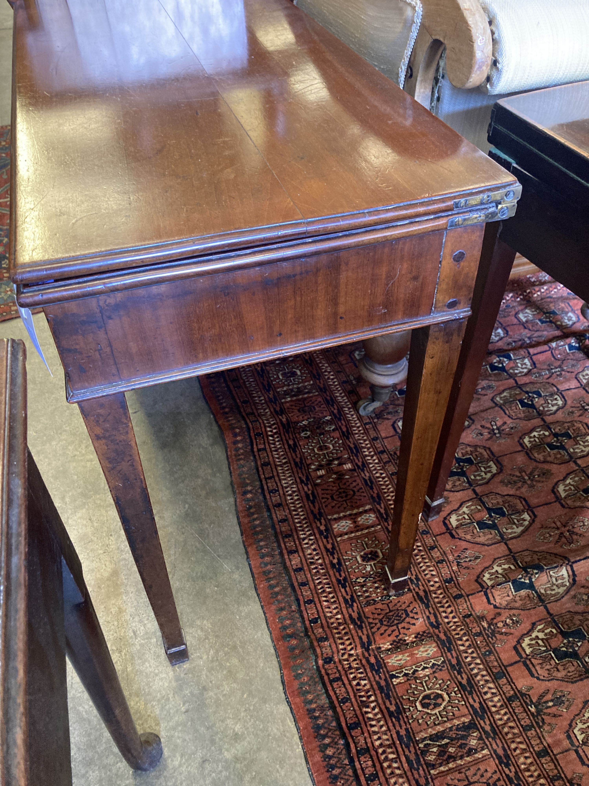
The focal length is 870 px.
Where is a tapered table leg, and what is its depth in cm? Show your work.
Location: (74, 641)
Endpoints: (29, 452), (133, 768)
Size in the image = √((133 - 29)² + (768 - 452)²) = 333 px
True size ≈ 31.3 cm
Distance = focal length × true size / size in the image = 870 × 31.3 / 333 = 81.8 cm
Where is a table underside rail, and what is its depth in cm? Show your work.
Location: (262, 312)
Endpoints: (60, 353), (475, 268)
Size in the image = √((475 - 60)² + (353 - 268)²) = 424 px
True size ≈ 40.2 cm
Distance = focal length × true size / size in the image = 870 × 40.2 / 424 = 82.5 cm
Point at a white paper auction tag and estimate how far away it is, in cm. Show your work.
Location: (31, 331)
Endpoints: (14, 288), (52, 376)
Size in the image = √((52 - 14)² + (376 - 288)²) = 96 px
True size ≈ 8.8 cm
Distance = focal length × true size / size in the image = 870 × 8.8 / 96 = 79.8 cm
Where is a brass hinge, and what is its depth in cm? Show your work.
Location: (487, 207)
Endpoints: (448, 220), (521, 195)
Size in the image = √((521 - 448)² + (220 - 195)²) = 77 px
True size ≈ 7.2 cm
Distance = focal length × true size / size in the image = 870 × 7.2 / 77 = 81.4 cm
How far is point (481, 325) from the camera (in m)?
1.136
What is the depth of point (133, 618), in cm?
124.3
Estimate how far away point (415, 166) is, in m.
0.855
